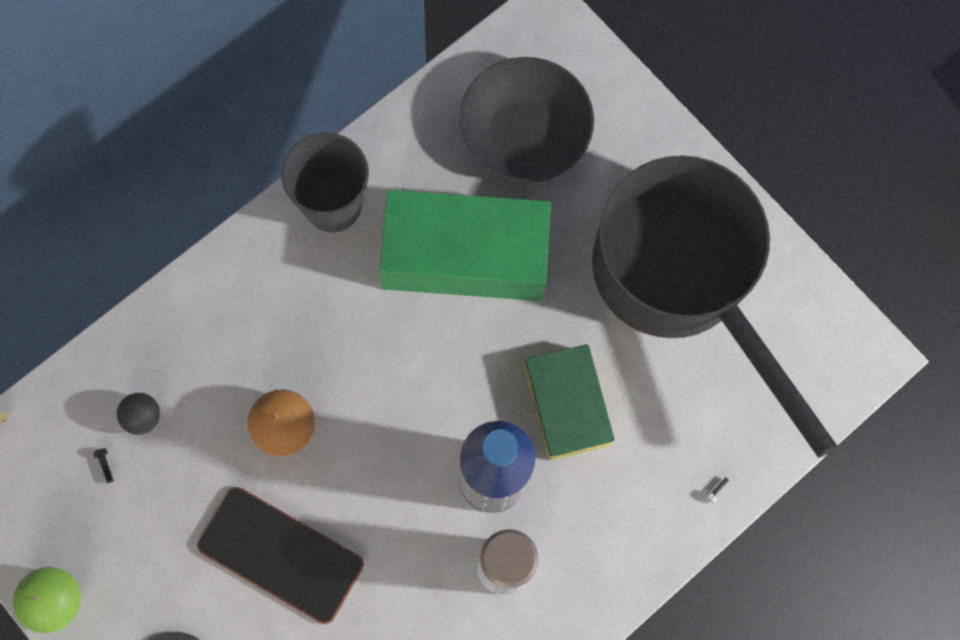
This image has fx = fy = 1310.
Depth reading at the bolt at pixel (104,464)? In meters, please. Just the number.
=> 1.31
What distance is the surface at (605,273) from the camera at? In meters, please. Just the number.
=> 1.31
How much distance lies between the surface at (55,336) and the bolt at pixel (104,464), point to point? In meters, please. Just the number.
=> 0.72
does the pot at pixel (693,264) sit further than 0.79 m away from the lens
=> yes
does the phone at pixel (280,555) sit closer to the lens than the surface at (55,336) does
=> yes
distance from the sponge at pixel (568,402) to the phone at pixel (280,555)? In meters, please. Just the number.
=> 0.32
